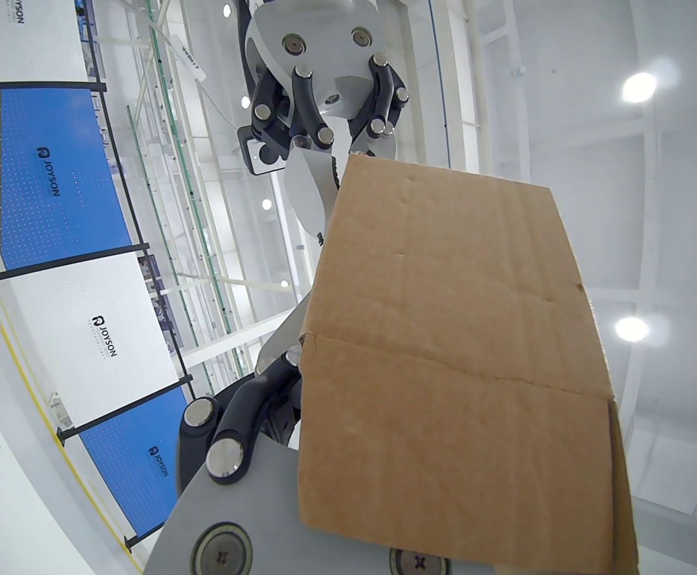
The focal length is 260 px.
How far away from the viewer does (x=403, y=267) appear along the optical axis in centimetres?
7.7

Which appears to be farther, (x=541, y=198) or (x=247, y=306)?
(x=247, y=306)

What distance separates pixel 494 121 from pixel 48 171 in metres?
4.343

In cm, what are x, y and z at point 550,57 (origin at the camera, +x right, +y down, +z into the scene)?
(218.6, -222.9, 222.8)

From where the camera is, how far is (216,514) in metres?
0.051

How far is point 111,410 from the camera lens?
2399 mm

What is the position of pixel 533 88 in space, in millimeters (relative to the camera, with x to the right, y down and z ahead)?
(2138, -2039, 2451)

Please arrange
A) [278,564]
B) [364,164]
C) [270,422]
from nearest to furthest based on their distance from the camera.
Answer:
[278,564]
[270,422]
[364,164]

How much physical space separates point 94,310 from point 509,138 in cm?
459.5

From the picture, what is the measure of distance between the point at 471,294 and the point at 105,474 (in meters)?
3.660

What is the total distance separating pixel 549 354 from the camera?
6.4 cm

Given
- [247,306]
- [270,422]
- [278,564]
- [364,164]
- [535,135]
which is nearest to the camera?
[278,564]

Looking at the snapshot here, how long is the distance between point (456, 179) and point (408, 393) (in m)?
0.081

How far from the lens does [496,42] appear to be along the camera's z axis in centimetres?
243.4

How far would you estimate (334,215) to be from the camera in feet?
0.288

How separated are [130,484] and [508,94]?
566.7 cm

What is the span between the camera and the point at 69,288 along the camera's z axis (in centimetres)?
215.3

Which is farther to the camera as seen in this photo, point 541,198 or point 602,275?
point 602,275

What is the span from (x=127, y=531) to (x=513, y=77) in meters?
6.190

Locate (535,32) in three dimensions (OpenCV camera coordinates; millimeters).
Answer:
(2050, -2494, 2222)

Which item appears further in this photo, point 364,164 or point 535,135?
point 535,135

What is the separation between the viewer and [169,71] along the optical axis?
3.223 meters

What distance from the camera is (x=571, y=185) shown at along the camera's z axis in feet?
8.322
